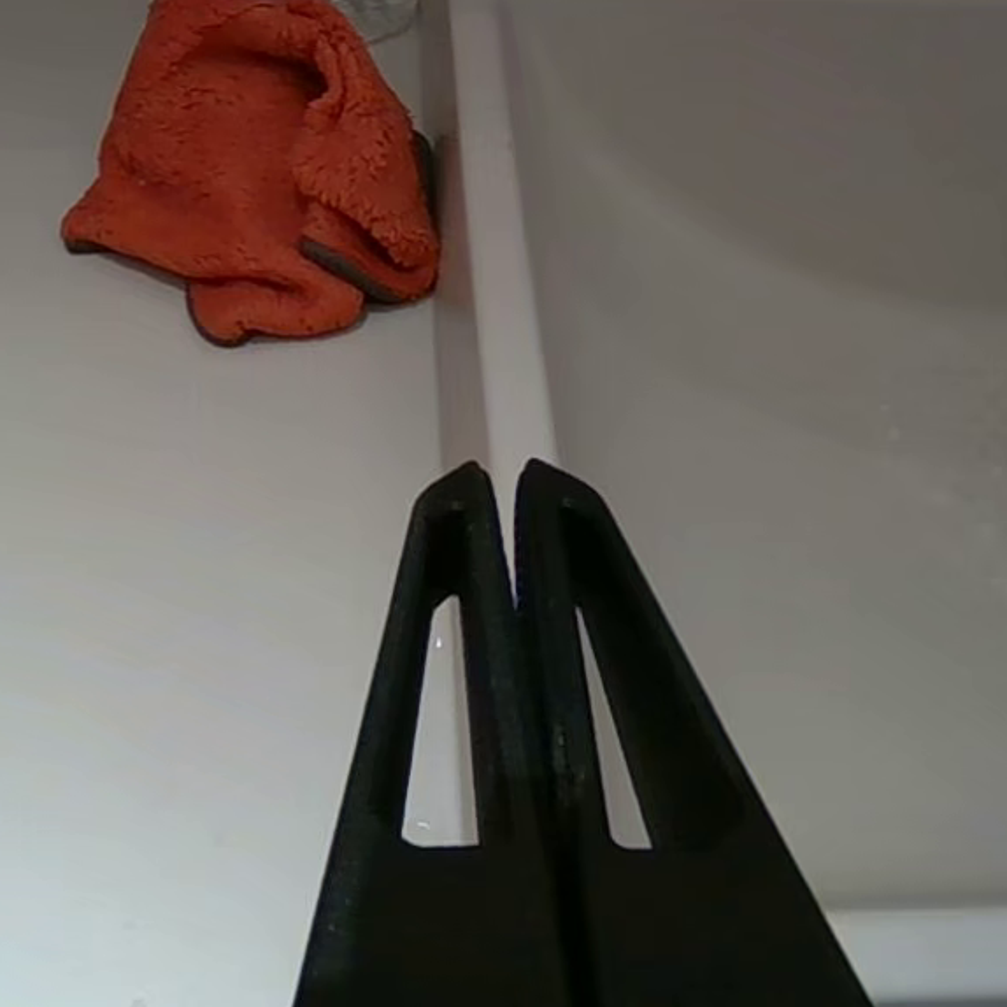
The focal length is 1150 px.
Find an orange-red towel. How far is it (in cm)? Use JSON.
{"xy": [257, 192], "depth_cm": 35.5}
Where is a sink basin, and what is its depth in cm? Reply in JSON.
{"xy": [920, 235], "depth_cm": 45.1}
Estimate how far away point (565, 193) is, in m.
0.422
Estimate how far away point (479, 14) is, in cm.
38.9
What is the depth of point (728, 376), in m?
0.423
